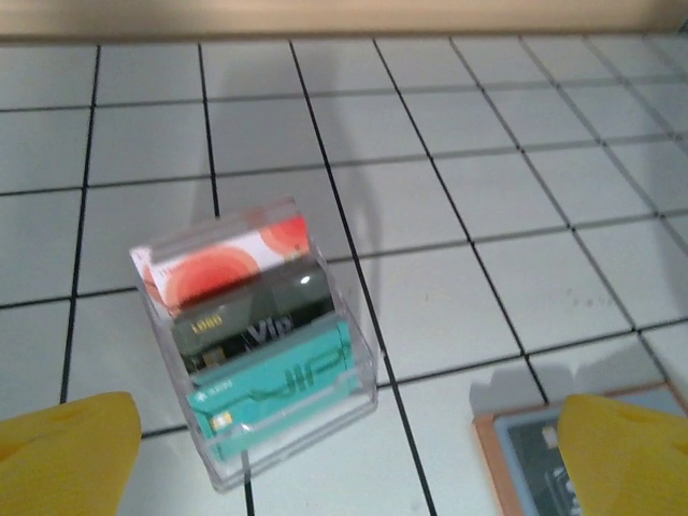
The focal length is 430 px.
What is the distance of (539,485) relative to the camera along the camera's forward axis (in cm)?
24.4

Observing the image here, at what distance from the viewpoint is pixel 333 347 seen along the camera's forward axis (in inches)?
9.47

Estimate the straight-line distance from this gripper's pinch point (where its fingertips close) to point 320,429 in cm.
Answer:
17.8

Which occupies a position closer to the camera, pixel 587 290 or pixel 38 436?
pixel 38 436

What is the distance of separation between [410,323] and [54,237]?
0.874ft

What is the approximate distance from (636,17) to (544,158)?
0.383 m

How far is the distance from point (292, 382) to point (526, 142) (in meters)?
0.348

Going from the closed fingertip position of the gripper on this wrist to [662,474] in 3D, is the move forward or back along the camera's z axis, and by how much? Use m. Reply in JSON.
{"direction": "back", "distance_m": 0.028}

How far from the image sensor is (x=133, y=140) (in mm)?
370

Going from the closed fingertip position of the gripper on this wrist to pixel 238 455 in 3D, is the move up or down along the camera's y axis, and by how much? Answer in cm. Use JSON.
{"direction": "down", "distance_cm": 7.8}

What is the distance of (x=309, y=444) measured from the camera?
25.2 cm

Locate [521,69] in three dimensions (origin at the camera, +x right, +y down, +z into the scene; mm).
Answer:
(217, -230, 508)

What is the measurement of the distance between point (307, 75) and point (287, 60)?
0.108 ft

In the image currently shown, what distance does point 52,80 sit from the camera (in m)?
0.400

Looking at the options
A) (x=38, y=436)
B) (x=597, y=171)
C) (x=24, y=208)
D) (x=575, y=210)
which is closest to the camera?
(x=38, y=436)

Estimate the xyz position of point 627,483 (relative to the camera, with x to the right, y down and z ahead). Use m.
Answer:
(0.050, 0.039, 0.073)

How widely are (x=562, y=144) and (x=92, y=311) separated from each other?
17.80 inches

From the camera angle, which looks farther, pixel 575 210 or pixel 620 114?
pixel 620 114

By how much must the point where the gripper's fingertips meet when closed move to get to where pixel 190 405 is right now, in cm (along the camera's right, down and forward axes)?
(-7.6, 3.8, 11.6)

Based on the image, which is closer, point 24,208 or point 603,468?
point 603,468

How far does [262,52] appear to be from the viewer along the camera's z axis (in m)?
0.464

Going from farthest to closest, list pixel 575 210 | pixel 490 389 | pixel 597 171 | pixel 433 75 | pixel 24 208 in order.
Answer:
1. pixel 433 75
2. pixel 597 171
3. pixel 575 210
4. pixel 24 208
5. pixel 490 389

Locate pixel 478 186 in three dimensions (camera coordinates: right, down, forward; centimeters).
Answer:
(12.6, -6.8, 38.9)

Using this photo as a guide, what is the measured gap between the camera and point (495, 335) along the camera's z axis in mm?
307

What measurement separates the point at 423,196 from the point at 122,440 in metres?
0.323

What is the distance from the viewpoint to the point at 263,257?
0.243 meters

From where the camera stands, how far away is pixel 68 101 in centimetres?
38.6
